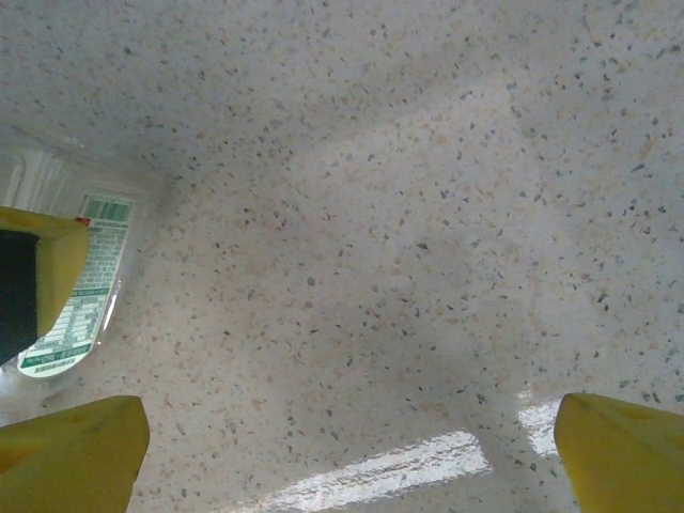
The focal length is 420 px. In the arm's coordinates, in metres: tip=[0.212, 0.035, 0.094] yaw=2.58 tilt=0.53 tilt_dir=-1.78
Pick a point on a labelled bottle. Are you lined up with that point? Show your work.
Labelled bottle: at (100, 262)
Where the gripper would land: (388, 348)
Error right in the picture ≈ -0.111 m
Error up in the picture ≈ 0.036 m
Picture right, in the arm's axes = (cos(yaw), sin(yaw)) = (cos(2.58), sin(2.58)) = (-0.846, 0.533)
Picture up, in the arm's axes = (-sin(yaw), cos(yaw)) = (-0.533, -0.846)
Move = error right × picture right + error up × picture up = -0.111 × (-0.846, 0.533) + 0.036 × (-0.533, -0.846) = (0.075, -0.090) m
Goal = tip + move = (0.212, 0.035) + (0.075, -0.090) = (0.287, -0.055) m
Distance to move = √(0.075² + (-0.090)²) = 0.117 m
Lined up (within 0.02 m)? 0.117 ≥ 0.02, so no
